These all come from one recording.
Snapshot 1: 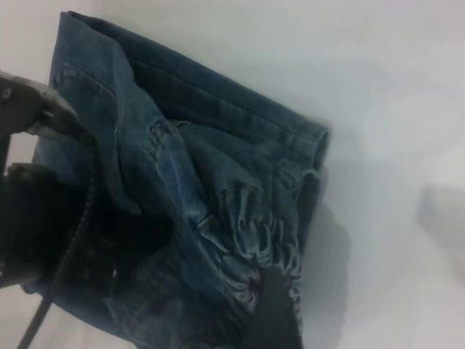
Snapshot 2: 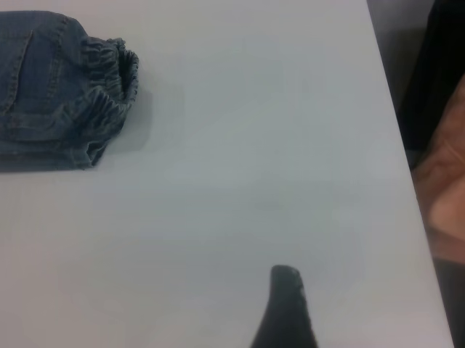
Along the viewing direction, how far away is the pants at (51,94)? 51.6 cm
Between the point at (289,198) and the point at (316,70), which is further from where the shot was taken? The point at (316,70)
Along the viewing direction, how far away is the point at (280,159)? 50.2 cm
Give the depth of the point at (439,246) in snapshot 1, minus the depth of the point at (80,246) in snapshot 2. -19.3 cm
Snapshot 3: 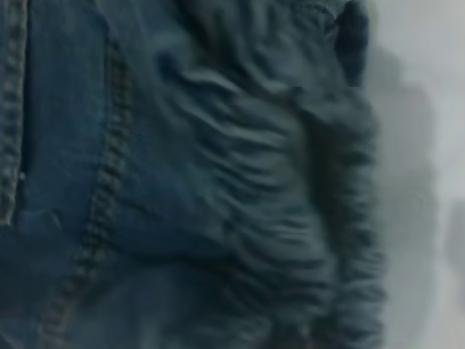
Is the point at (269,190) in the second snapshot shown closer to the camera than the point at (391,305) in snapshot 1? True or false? False
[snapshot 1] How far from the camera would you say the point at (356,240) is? 27.8 cm
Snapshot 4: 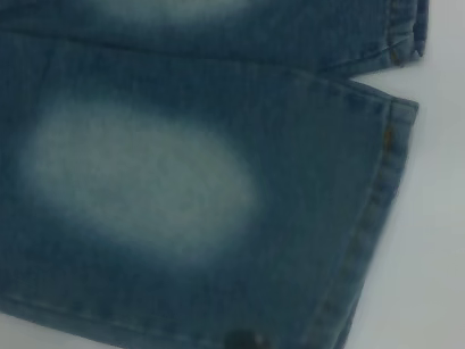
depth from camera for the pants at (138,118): 49.3 cm
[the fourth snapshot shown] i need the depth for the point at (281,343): 42.6 cm
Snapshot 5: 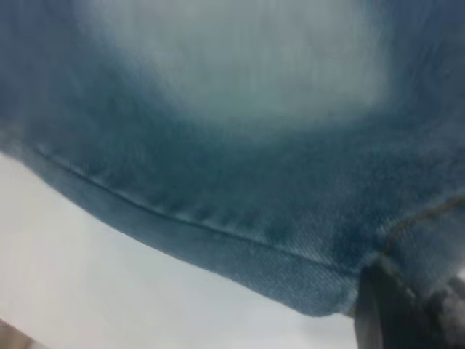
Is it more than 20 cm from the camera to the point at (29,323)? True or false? True
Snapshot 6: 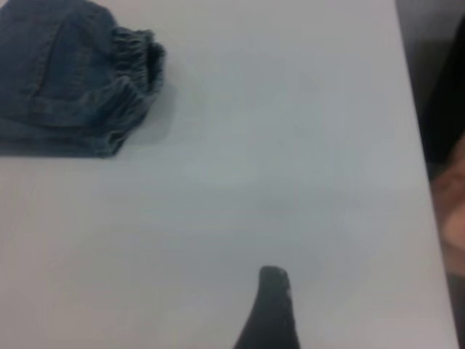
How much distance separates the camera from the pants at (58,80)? 52.8 cm
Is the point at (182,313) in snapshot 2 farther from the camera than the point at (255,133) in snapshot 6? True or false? False
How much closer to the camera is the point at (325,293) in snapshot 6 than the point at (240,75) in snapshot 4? 6.3 cm
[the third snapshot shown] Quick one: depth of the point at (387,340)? 26.7 cm
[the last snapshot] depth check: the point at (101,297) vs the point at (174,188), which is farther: The point at (174,188)
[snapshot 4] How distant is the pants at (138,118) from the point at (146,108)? 1.0 cm
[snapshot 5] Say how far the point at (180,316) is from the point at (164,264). 3.2 cm
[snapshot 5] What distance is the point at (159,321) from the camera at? 26.2 cm
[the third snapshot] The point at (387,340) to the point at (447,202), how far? 5.8 cm
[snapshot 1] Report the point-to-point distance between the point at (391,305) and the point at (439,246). 4.6 cm
